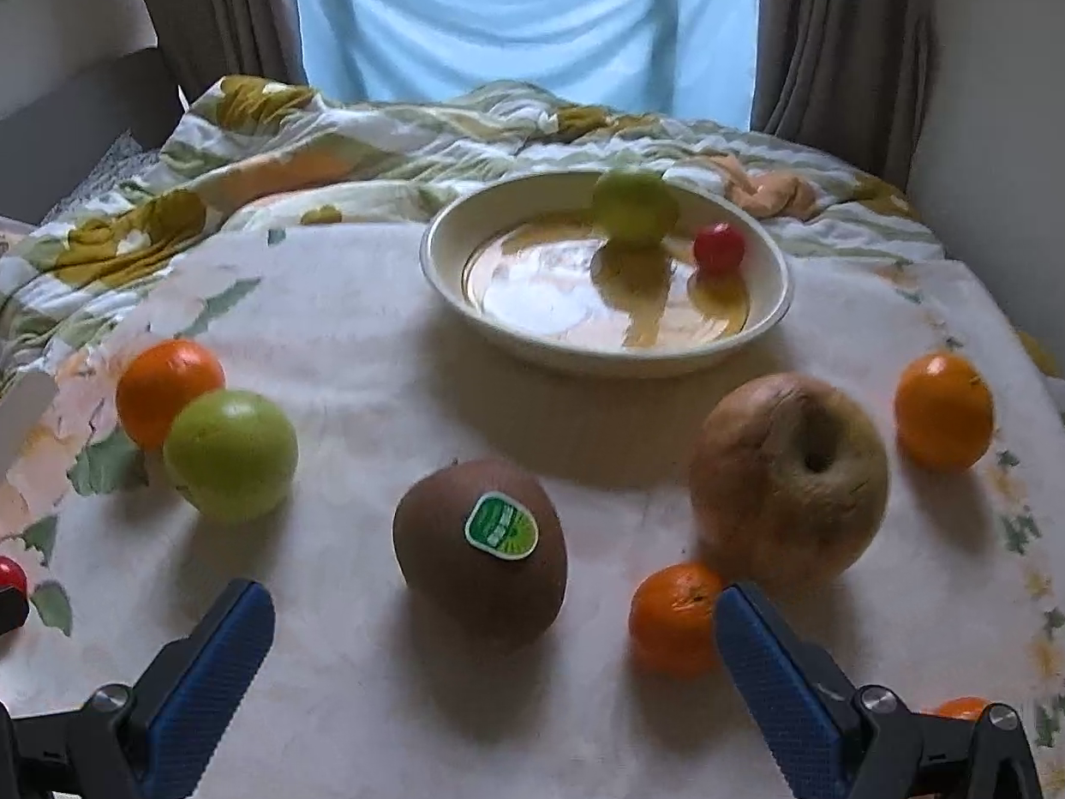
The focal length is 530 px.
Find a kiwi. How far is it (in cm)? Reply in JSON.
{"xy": [505, 603], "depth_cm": 14.3}
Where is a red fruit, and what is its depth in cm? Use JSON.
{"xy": [719, 248], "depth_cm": 26.4}
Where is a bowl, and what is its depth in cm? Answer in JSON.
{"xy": [499, 206], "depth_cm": 31.6}
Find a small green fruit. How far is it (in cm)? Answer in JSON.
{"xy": [233, 445], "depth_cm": 17.1}
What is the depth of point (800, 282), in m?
0.288
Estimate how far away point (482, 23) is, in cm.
113.4
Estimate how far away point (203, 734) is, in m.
0.070
